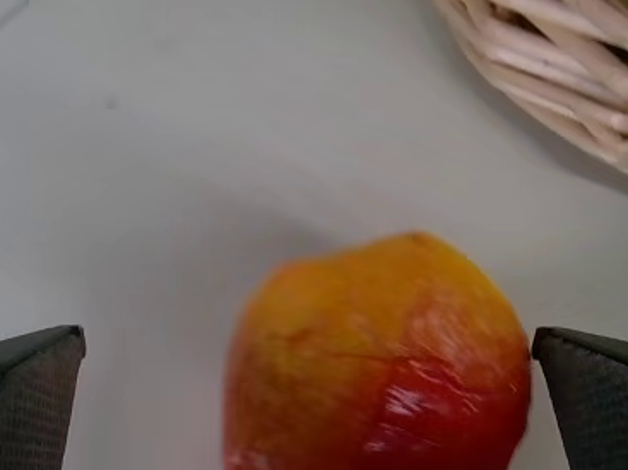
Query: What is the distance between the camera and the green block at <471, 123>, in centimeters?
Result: Green block not found
Query: Estimate the distance between the camera and the point at <529, 193>. (Unit: centimeters)
Result: Approx. 15.2 cm
